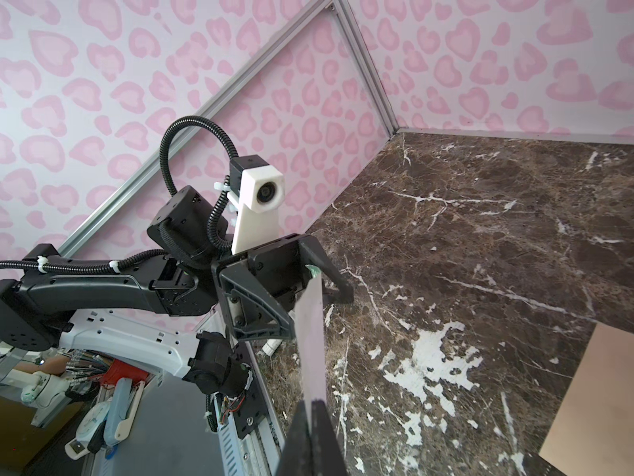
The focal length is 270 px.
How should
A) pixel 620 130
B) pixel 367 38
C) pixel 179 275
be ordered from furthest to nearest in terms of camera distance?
pixel 367 38, pixel 620 130, pixel 179 275

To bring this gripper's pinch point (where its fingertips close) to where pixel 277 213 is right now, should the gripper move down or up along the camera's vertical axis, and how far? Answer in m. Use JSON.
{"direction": "up", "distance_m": 0.072}

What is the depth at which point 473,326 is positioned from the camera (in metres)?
0.398

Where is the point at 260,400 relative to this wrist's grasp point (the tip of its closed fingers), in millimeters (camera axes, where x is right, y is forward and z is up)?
(-108, 423, -247)

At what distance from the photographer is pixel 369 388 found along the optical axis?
425 millimetres

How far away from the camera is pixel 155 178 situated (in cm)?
64.9

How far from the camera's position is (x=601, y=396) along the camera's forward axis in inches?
11.40

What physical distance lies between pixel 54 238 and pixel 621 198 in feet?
3.487

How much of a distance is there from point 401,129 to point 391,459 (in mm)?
813

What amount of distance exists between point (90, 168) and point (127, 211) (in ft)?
0.367

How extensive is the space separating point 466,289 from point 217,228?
1.273 ft

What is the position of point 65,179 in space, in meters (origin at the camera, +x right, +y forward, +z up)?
(-0.559, 0.574, 0.121)

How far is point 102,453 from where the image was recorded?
695mm

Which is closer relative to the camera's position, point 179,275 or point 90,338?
point 179,275

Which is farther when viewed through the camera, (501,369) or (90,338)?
(90,338)

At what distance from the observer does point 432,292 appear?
464mm

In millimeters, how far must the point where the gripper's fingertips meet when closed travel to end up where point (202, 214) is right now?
241

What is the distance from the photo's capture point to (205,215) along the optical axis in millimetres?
291

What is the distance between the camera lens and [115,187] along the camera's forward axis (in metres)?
0.621

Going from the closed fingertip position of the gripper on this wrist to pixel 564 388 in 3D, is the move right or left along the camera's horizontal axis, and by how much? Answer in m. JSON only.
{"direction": "right", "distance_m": 0.283}

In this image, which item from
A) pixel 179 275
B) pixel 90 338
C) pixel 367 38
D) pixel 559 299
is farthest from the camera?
pixel 367 38

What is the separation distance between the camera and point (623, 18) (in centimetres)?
37.4

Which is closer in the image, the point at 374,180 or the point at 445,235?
the point at 445,235

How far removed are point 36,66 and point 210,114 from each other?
0.320 meters

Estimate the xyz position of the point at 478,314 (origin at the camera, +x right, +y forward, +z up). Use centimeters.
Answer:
(24.0, 40.3, -10.7)

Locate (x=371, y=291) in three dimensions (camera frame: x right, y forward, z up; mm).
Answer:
(109, 535, -100)

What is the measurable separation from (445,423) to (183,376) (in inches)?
16.58
